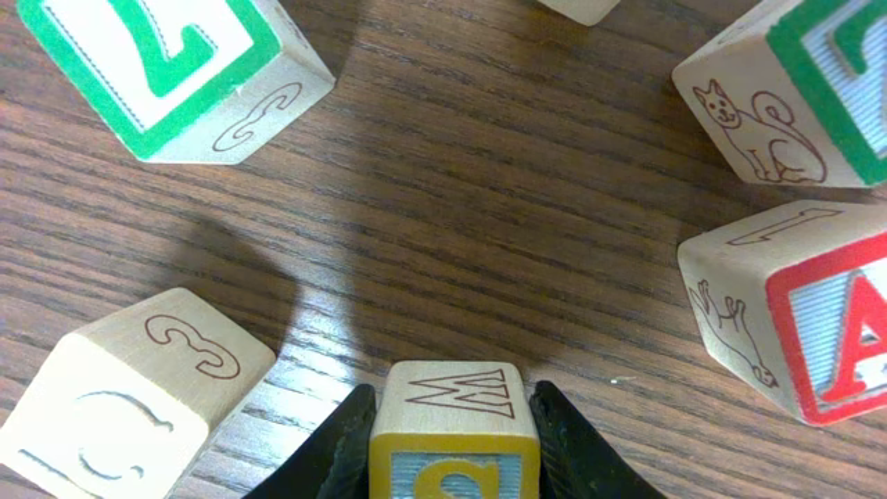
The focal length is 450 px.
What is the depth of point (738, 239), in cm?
9.0
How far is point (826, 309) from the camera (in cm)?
7.2
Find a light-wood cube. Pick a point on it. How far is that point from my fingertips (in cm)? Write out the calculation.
Where the fingertips would meet: pixel (442, 409), depth ≈ 9.5 cm
Light-wood cube: pixel (146, 379), depth ≈ 7.6 cm
Ahead = object depth - fingertip depth = 7.6 - 9.5 = -1.9 cm
Right of the fingertips ≈ -5.0 cm
Down from the fingertips ≈ -1.2 cm
Distance = √(ahead² + right² + down²) = √((-1.9)² + (-5.0)² + (-1.2)²) = 5.5 cm
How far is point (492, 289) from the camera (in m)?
0.103
